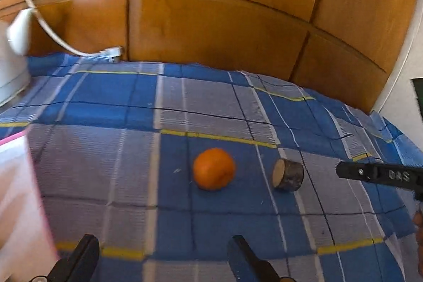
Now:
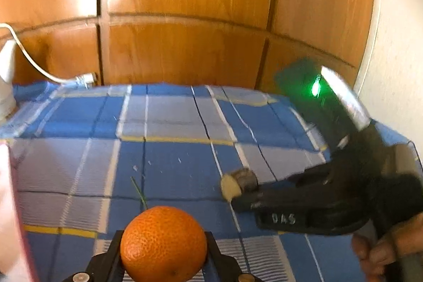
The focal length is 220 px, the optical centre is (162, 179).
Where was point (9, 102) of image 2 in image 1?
[23, 78]
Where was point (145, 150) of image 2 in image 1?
[189, 149]
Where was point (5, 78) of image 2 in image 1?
[17, 51]
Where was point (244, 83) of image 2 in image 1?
[280, 74]
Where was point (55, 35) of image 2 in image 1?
[77, 3]
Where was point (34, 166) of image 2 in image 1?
[59, 162]
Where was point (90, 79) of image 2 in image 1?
[117, 54]
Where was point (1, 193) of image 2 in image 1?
[21, 197]
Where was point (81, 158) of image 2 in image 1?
[115, 154]
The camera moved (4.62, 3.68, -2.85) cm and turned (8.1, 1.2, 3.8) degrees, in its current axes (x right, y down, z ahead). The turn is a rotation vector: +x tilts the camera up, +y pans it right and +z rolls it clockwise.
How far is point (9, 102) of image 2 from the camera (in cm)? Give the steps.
In image 1: (23, 78)
Lens distortion: too large to triangulate
Depth by eye ≈ 33.5 cm
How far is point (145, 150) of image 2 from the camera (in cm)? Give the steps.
In image 1: (189, 149)
Lens distortion: small
Without the rotation = (189, 149) rotated by (-8.1, -1.2, -3.8) degrees = (183, 179)
Shift in x = 183 - 145 = 38 px
Pixels from centre = 183 - 162 = 21 px
Depth = (focal length * move right - pixels from centre * move ahead) / shift = (220 * 4.62 - 21 * (-2.85)) / 38 = (1016.4 - (-59.85)) / 38 = 1076.25 / 38 = 28.3 cm
